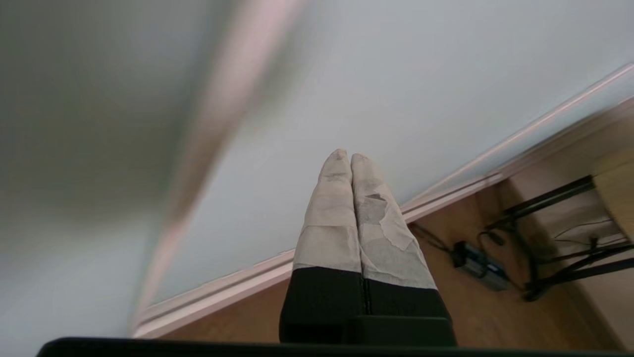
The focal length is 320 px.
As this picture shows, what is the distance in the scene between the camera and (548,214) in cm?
132.8

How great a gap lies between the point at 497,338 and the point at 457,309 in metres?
0.18

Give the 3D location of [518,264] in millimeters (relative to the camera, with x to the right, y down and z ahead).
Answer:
(790, 333, 1247)

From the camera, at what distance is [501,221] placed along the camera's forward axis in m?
1.28

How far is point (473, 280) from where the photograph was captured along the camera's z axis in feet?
3.60

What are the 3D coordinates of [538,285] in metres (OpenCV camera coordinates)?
(0.833, 0.401, 1.197)

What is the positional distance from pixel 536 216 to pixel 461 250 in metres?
0.55

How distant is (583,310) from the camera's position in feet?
4.28

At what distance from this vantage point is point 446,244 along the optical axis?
3.661 feet

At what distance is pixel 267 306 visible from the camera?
776 mm

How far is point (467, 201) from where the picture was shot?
4.219 ft

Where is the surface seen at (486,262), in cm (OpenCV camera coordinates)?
(56.9, 27.8, 107.5)

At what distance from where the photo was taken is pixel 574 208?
4.074 feet

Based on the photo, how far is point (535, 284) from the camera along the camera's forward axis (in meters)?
1.20

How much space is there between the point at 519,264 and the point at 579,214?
296 millimetres
